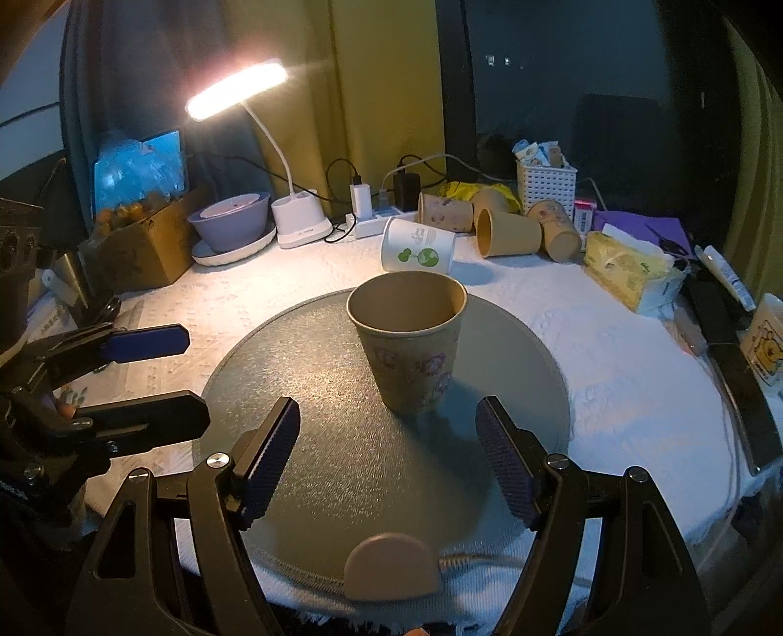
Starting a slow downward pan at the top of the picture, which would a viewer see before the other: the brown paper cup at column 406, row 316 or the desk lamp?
the desk lamp

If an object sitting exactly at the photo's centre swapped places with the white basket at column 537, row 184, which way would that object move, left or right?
right

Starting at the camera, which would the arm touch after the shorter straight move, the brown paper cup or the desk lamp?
the brown paper cup

